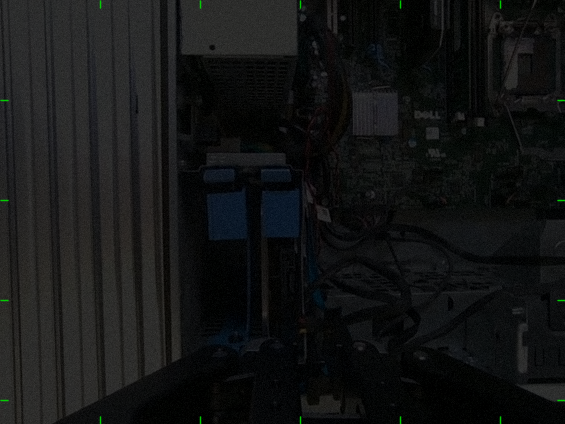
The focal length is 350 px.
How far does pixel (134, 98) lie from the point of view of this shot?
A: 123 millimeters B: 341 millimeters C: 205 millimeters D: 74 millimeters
B

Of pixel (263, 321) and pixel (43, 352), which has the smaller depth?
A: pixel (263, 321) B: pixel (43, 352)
A

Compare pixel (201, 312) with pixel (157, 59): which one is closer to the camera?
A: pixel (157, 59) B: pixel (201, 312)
B

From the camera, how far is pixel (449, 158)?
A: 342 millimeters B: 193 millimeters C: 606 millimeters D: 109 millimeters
A

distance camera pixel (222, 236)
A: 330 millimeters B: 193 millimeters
B

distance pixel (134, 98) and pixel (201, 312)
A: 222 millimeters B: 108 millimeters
A

